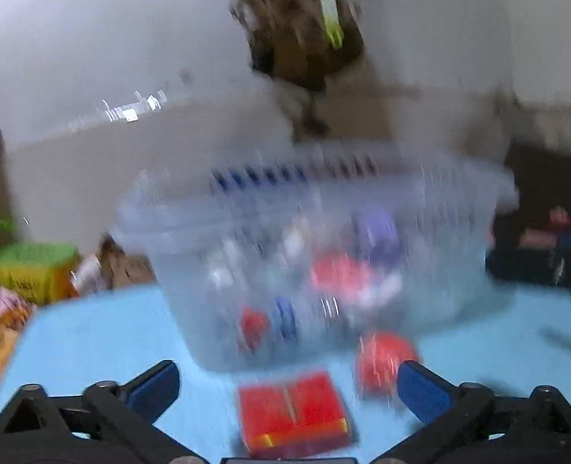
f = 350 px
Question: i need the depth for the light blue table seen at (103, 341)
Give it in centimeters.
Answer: Estimated at 26.8 centimeters.

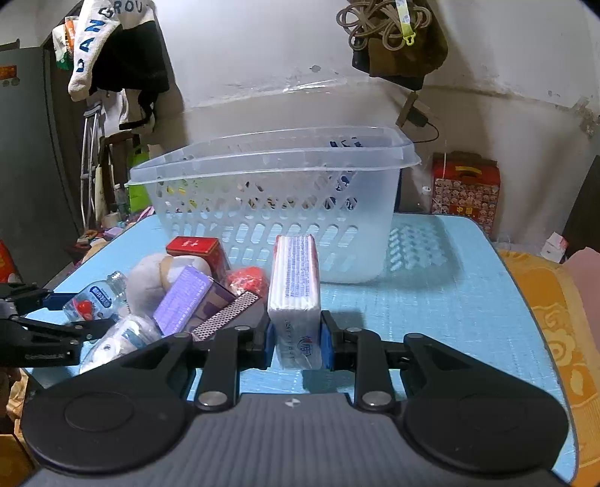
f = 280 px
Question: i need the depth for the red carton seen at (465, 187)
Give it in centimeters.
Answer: Estimated at 83.2 centimeters.

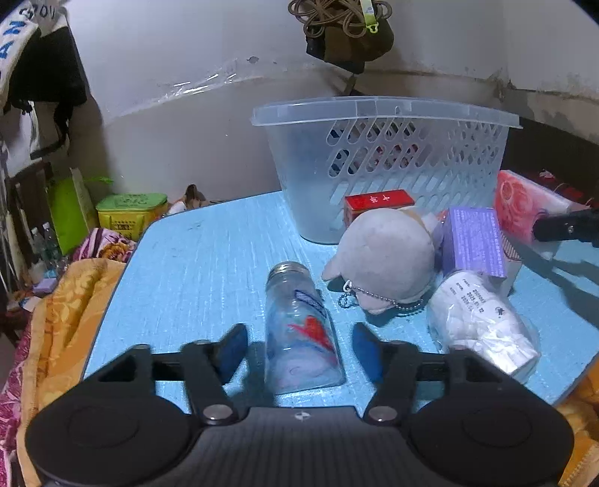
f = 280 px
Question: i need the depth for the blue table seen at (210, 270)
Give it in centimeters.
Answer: Estimated at 24.7 centimeters.

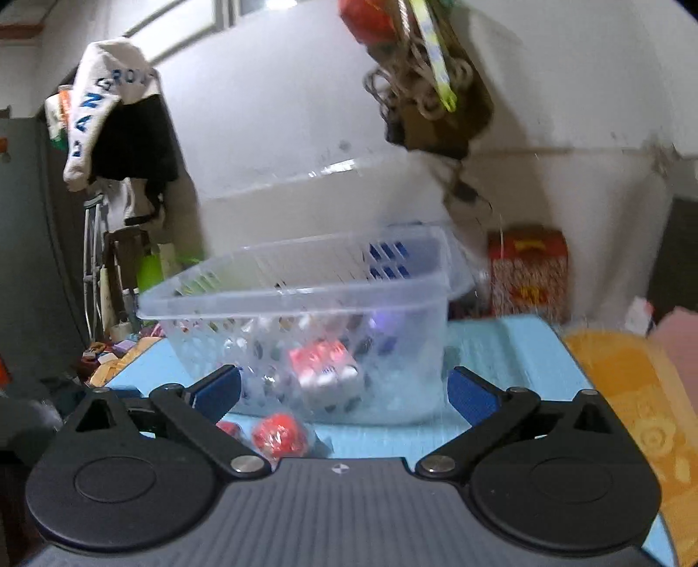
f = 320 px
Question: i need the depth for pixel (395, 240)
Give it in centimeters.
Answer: Estimated at 34.7 centimeters.

